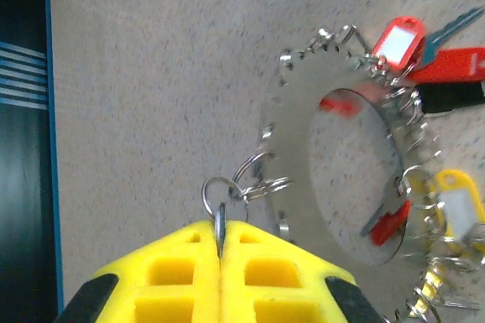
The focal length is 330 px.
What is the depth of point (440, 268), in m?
0.181
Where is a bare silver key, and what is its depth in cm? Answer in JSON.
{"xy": [393, 200], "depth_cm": 20.6}
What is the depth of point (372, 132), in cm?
22.5
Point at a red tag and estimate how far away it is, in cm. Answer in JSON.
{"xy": [402, 41], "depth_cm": 20.6}
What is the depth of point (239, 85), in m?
0.305
